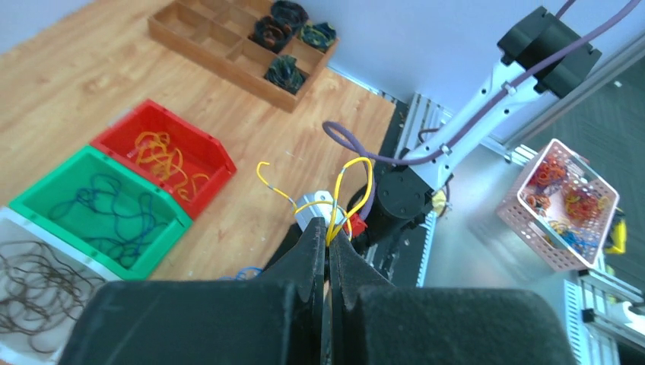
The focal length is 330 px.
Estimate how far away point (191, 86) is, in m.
0.674
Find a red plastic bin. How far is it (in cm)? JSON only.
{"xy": [144, 140], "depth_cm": 57.2}
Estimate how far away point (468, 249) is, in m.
0.692
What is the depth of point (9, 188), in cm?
48.3
